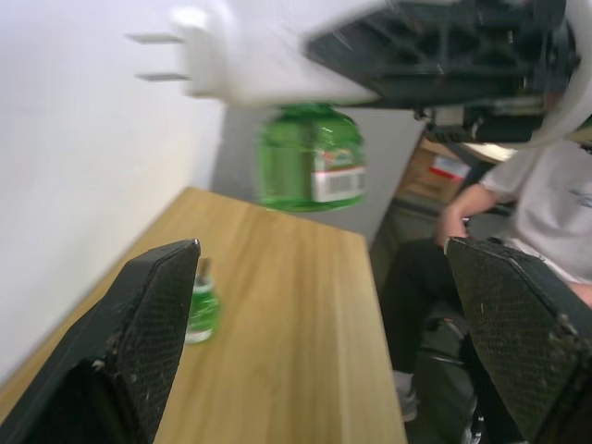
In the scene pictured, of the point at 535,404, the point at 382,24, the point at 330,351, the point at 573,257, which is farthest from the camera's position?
the point at 573,257

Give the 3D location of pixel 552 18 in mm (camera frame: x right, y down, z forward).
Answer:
(68, -54, 98)

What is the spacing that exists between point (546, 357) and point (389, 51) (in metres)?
0.08

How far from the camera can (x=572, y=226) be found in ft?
2.80

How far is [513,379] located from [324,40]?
88mm

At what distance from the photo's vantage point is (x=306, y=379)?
1.003ft

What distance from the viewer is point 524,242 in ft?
2.95

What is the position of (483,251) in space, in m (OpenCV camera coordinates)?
(0.043, 0.007, 0.086)

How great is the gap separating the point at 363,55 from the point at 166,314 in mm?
79

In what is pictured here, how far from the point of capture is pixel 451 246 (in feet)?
0.34

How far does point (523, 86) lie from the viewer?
10.4cm

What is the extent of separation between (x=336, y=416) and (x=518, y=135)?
9.68 inches

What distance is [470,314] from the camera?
0.09 m

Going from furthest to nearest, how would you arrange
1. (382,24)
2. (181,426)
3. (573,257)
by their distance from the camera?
(573,257) > (181,426) > (382,24)

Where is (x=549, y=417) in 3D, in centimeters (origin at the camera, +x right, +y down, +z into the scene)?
(4.4, 3.4, 6.5)

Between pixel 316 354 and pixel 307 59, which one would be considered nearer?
pixel 307 59

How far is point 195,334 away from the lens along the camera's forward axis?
11.95 inches

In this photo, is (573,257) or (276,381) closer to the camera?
(276,381)

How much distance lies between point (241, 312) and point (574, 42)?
1.032 feet

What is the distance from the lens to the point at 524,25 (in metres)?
0.10

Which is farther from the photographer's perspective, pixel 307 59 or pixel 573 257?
pixel 573 257

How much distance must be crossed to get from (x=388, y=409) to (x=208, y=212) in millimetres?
326

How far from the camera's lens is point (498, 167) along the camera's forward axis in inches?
36.71
